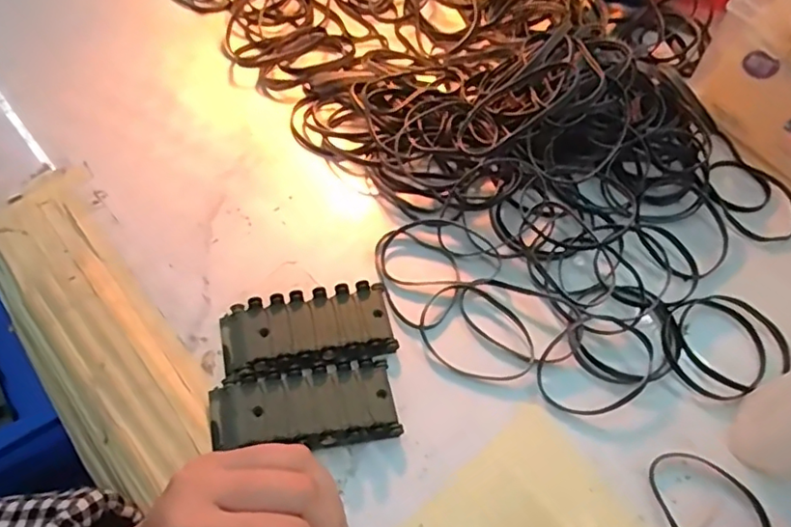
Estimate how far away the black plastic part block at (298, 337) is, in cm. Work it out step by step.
Edge pixels: (222, 343), (388, 316)
Real size ≈ 9.7 cm
Apparent size = √((388 - 222)² + (343 - 316)²) = 168 px
Focal length ≈ 590 px
Distance = focal length × real size / apparent size = 590 × 9.7 / 168 = 34.1 cm
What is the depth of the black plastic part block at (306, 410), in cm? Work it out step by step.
Edge pixels: (209, 423), (393, 398)
Real size ≈ 9.9 cm
Apparent size = √((393 - 209)² + (423 - 398)²) = 186 px
Distance = focal length × real size / apparent size = 590 × 9.9 / 186 = 31.4 cm
